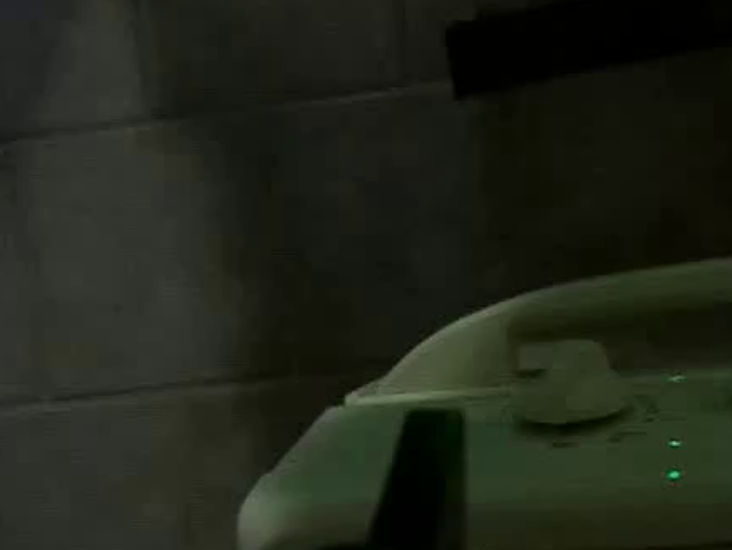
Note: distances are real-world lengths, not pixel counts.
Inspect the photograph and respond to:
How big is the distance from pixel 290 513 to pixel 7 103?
1623 millimetres

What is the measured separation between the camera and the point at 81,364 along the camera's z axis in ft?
6.56

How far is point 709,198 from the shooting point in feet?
5.68

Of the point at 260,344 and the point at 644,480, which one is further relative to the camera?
the point at 260,344

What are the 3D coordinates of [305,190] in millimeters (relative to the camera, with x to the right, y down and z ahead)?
(-85, -125, 1882)

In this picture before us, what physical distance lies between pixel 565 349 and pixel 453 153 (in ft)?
4.10

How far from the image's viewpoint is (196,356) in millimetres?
1945

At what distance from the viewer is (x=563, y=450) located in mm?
517

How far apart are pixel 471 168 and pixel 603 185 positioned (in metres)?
0.20

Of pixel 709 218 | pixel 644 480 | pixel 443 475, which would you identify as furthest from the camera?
pixel 709 218

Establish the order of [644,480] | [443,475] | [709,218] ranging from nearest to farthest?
1. [443,475]
2. [644,480]
3. [709,218]

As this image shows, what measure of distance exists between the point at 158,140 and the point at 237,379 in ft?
1.25

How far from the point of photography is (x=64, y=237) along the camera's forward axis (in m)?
2.00

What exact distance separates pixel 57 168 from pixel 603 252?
2.786 ft

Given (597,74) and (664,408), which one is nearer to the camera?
(664,408)

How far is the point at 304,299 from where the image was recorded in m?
1.89

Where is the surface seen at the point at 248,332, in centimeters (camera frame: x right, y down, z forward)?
(-17.3, 8.9, 191.9)

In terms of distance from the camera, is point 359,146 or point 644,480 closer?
point 644,480

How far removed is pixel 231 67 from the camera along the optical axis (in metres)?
1.90

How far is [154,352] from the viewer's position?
196.4 cm

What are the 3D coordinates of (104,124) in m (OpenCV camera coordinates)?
(-0.387, -0.225, 1.966)

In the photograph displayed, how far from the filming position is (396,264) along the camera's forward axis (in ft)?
6.07

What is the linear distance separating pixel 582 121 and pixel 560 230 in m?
0.16
